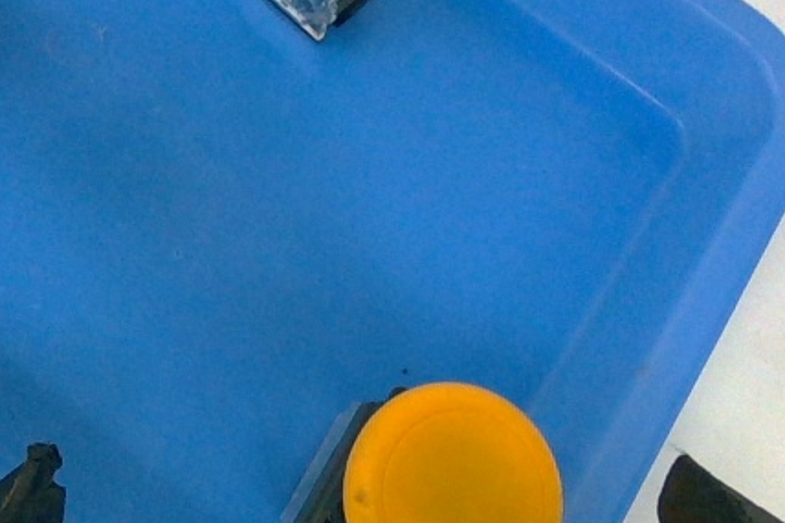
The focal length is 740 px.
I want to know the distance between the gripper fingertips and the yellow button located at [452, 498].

24 millimetres from the fingertips.

